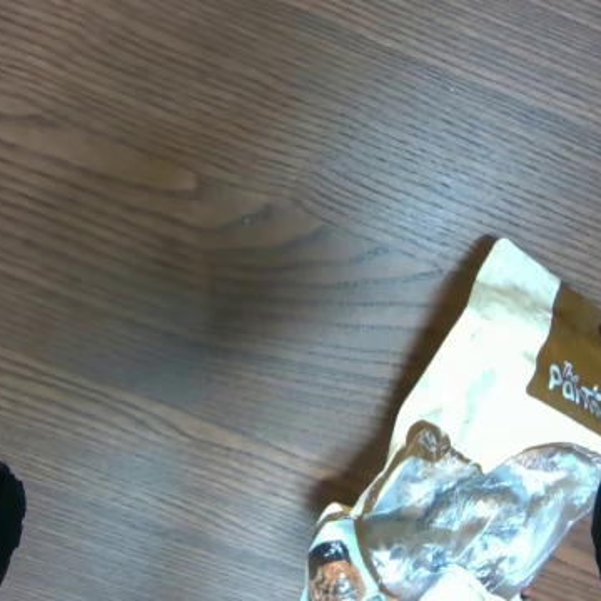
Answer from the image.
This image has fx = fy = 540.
Right or left: which way to slide the gripper toward the tan snack pouch at pixel 563,401?
Pretty sure it's right.

Would a 0.08 metres advance of the TCP along its approach vector fall short of the tan snack pouch at pixel 563,401? Yes or no?
Yes.

